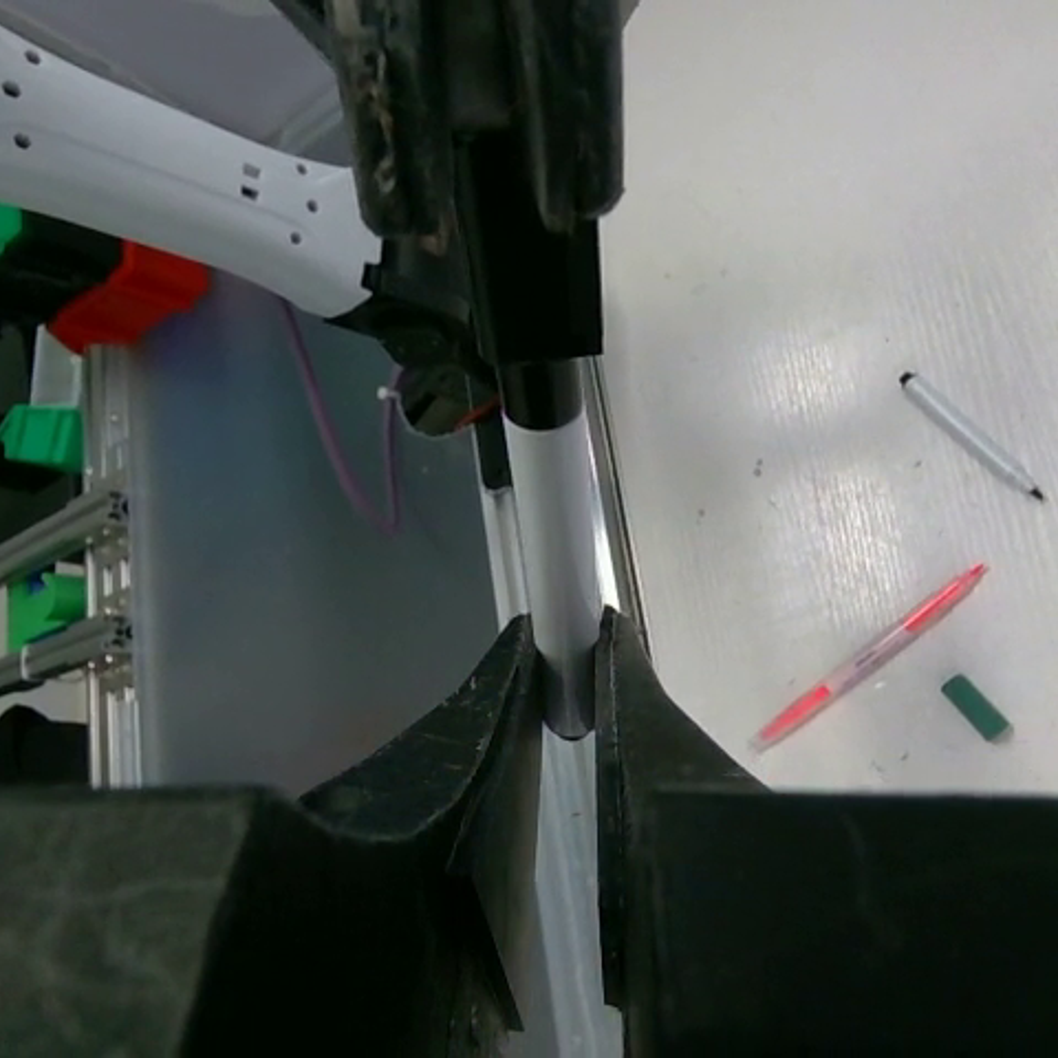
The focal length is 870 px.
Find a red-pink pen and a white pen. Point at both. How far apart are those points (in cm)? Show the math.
Red-pink pen: at (931, 611), depth ≈ 40.9 cm
White pen: at (926, 397), depth ≈ 42.5 cm
Gap across the image ≈ 10.4 cm
Depth gap = 42.5 - 40.9 = 1.6 cm
Distance = √(gap across the image² + depth gap²) = √(10.4² + 1.6²) = 10.5 cm
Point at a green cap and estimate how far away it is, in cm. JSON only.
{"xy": [962, 693], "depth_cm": 39.7}
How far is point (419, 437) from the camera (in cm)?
61.2
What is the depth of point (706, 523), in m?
0.484
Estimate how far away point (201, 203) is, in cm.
37.4
